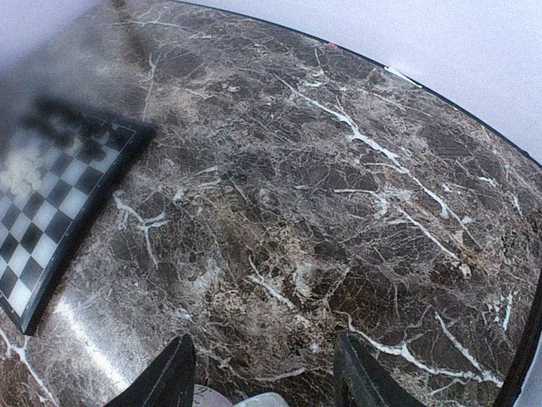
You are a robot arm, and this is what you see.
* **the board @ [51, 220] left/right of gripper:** Left
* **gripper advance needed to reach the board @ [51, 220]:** 17.4 cm
